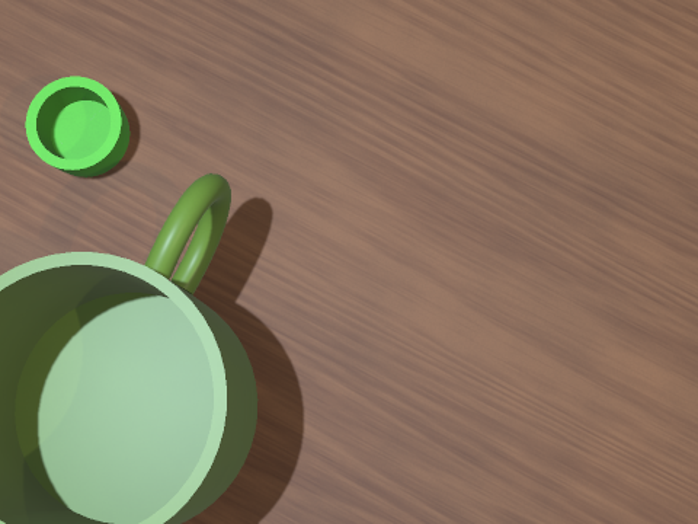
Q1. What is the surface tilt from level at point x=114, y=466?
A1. Roughly 0°

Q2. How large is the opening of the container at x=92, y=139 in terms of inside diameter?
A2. Roughly 1.1 inches

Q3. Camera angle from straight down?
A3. Roughly 9°

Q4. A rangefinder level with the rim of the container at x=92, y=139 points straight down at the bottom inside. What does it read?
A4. Roughly 0.7 inches

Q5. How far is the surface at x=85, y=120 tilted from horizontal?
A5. Roughly 0°

